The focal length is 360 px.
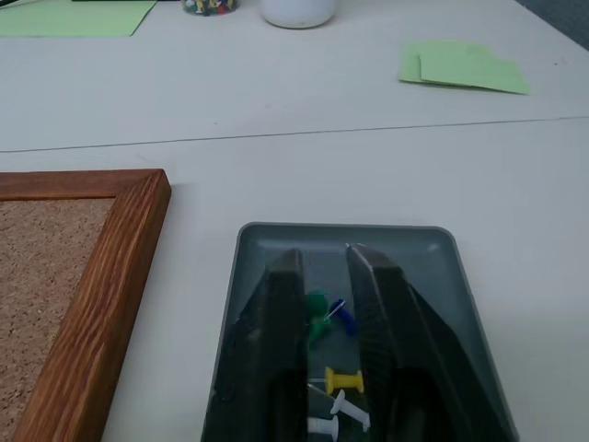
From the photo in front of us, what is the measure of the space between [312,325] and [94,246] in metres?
0.099

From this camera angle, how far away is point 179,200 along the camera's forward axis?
19.2 cm

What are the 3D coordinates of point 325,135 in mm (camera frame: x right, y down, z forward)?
(23, -56, 233)

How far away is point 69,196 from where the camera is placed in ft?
0.571

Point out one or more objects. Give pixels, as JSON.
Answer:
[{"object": "tray", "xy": [345, 239]}]

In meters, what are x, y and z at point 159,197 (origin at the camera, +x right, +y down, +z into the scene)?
(-0.063, -0.012, 0.177)

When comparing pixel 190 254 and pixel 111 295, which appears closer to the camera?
pixel 111 295

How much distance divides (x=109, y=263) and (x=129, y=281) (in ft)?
0.040

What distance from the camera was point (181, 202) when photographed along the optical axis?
0.191 metres

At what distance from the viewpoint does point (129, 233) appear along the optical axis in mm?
156

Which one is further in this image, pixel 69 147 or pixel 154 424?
pixel 69 147

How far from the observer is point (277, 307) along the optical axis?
7.0 cm

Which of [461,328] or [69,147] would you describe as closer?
[461,328]

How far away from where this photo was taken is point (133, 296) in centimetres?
14.6

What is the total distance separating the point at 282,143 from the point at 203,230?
82 mm

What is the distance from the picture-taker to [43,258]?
5.99 inches

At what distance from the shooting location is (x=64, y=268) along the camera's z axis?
0.149m

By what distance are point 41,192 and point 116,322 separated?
0.089 m
